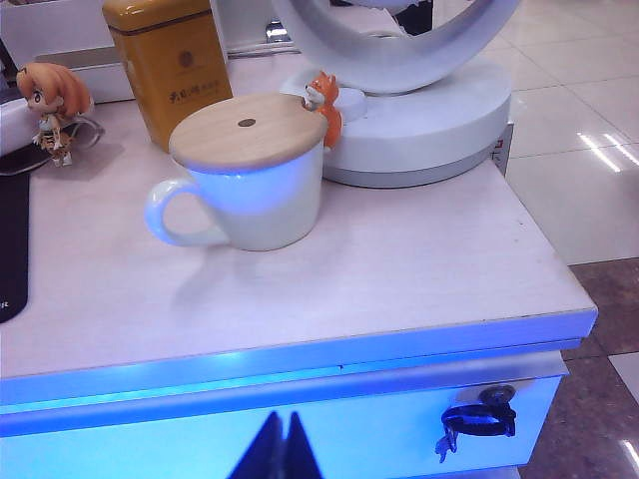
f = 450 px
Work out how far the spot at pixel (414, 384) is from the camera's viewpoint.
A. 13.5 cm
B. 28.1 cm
B. 28.1 cm
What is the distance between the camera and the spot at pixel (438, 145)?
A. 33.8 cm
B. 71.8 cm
A. 33.8 cm
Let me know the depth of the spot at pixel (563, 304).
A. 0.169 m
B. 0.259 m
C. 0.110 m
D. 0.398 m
B. 0.259 m
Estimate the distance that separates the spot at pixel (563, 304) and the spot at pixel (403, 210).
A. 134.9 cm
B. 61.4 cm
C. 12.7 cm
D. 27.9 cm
C. 12.7 cm
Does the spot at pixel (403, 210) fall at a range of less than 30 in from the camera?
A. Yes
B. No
A. Yes
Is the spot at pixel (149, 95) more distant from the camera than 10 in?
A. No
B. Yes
B. Yes
